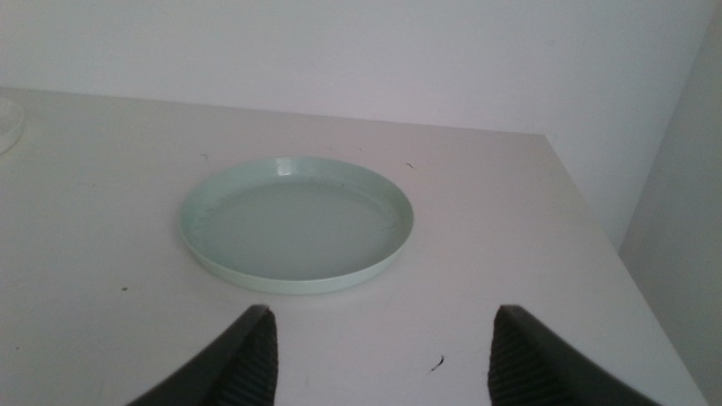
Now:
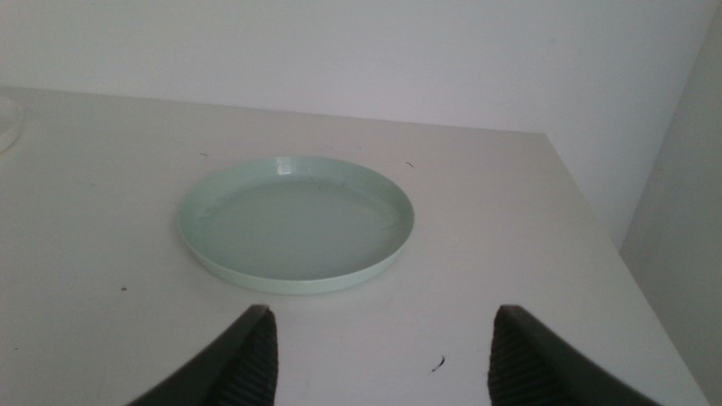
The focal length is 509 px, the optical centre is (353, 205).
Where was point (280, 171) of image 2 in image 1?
[280, 172]
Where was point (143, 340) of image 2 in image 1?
[144, 339]
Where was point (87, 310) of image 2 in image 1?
[88, 310]
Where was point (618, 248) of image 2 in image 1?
[618, 249]
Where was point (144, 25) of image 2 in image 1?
[145, 26]
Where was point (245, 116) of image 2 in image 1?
[245, 117]
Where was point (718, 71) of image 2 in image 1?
[716, 72]
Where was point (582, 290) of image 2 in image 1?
[581, 290]
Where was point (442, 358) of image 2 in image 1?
[442, 357]
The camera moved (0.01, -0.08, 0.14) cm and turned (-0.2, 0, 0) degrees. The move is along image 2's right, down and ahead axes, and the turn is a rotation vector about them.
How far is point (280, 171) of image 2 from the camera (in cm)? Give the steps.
Same point in image 1: (280, 172)
Lens distortion: small
Corrected for the turn = (280, 172) rotated by (0.2, 0, 0) degrees = (280, 170)
Parallax in y = 170 − 171 = -1 px, too small to triangulate
Estimated depth ≈ 47.9 cm
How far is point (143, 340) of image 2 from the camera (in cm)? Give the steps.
Same point in image 1: (144, 339)
Lens distortion: small
Corrected for the turn = (144, 339) rotated by (0.2, 0, 0) degrees = (144, 337)
Parallax in y = 337 − 340 = -3 px, too small to triangulate
Estimated depth ≈ 30.2 cm
